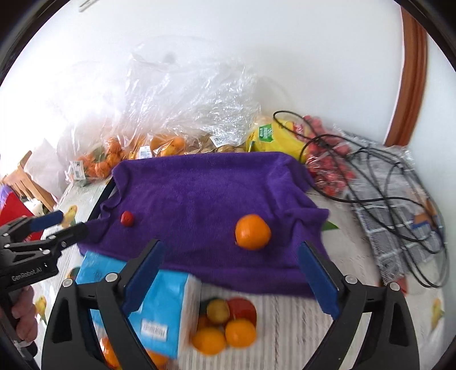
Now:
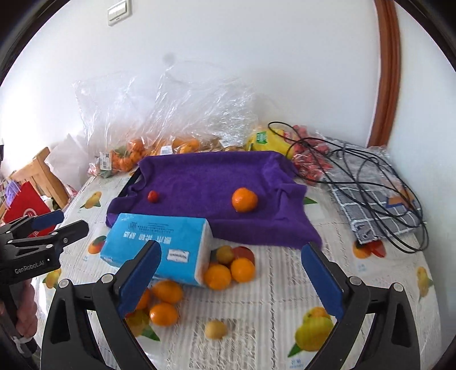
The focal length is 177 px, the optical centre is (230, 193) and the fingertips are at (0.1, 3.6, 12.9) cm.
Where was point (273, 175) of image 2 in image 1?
[284, 191]
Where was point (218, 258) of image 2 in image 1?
[209, 317]
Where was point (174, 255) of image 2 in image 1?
[149, 328]
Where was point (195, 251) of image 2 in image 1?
[175, 324]
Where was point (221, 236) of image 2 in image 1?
[213, 282]
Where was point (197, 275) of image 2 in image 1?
[182, 347]
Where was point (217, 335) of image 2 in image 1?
out of view
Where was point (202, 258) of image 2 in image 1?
[187, 323]
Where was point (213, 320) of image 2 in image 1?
out of view
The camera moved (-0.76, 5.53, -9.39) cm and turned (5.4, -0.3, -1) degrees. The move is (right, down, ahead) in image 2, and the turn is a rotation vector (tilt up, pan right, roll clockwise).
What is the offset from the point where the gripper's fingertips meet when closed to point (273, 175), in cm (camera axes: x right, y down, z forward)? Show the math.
Match in image 1: (284, 191)
Lens distortion: small
Corrected for the turn = (284, 191) rotated by (-5.4, 0.3, 1) degrees = (285, 209)
Parallax in y = 209 − 175 = 34 px
Pixels from centre = 209 − 193 = 16 px
Depth = (focal length × move down − pixels from centre × move ahead) / parallax = (177 × 5.53 − 16 × (-9.39)) / 34 = (978.81 − (-150.24)) / 34 = 1129.05 / 34 = 33.2 cm
Right of the camera ≈ 8.3 cm
Down from the camera ≈ -3.3 cm
Offset = (right, down, depth) − fingertips = (8.3, -3.3, 33.2) − (0.1, 3.6, 12.9) = (8.2, -6.9, 20.3) cm
Between the fingers? no
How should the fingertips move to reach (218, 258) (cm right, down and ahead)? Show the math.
Match in image 1: (209, 317)
Lens distortion: too large to triangulate
Depth ≈ 23.5 cm
Right of the camera ≈ -1.8 cm
Down from the camera ≈ 9.2 cm
Offset = (right, down, depth) − fingertips = (-1.8, 9.2, 23.5) − (0.1, 3.6, 12.9) = (-1.9, 5.6, 10.6) cm
Between the fingers? no
